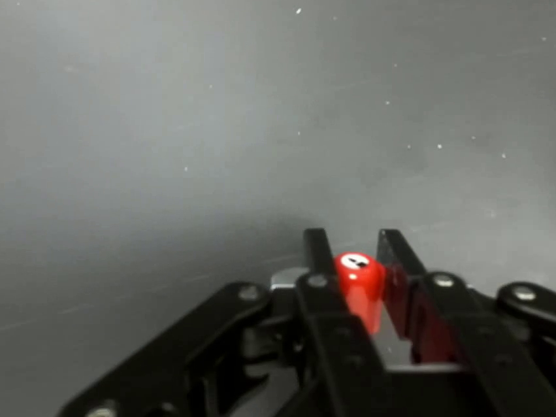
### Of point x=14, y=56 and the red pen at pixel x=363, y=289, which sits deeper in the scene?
I think point x=14, y=56.

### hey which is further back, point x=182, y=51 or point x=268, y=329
The farther one is point x=182, y=51.

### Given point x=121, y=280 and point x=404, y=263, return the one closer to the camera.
The nearer one is point x=404, y=263.

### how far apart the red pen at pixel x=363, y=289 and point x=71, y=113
roughly 14.6 centimeters

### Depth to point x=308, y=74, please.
About 21.4 centimeters.

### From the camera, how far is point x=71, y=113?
20.9 centimeters, roughly.

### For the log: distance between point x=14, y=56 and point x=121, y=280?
It's about 10.8 centimeters.

